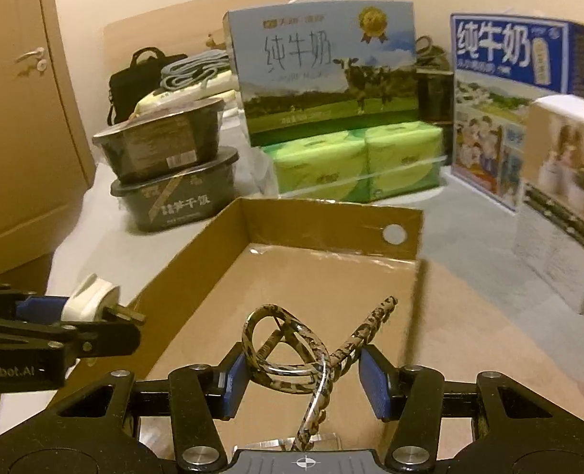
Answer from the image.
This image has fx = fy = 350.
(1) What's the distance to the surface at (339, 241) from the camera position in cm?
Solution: Approximately 39.2cm.
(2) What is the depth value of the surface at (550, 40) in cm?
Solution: About 28.1cm from the camera.
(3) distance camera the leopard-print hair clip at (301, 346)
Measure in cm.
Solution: The leopard-print hair clip at (301, 346) sits about 13.8cm away.
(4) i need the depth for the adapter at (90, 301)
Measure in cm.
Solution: Its depth is about 16.6cm.
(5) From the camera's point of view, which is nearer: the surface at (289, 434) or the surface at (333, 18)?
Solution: The surface at (289, 434), by the look of it.
